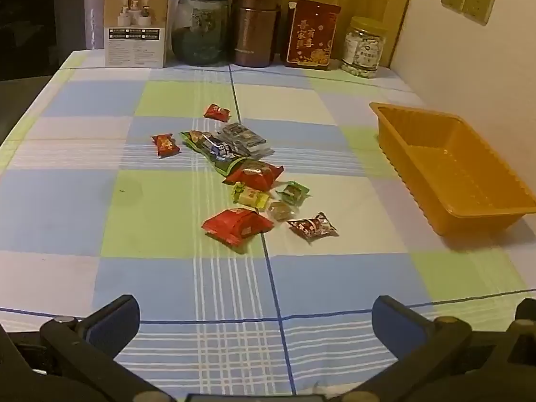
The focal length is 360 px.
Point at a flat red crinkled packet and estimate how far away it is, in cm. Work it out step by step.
Position in the image: (236, 225)
Edge pixels: (228, 209), (245, 240)
Apparent size = sqrt((245 - 228)^2 + (240 - 209)^2) = 35 px
Real size: about 3.9 cm
Depth = focal length * real size / apparent size = 360 * 3.9 / 35 = 40.1 cm
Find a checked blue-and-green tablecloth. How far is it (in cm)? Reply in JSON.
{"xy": [41, 215], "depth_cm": 36.8}
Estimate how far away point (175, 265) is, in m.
0.35
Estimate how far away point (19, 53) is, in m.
0.77
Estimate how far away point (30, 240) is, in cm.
34.0
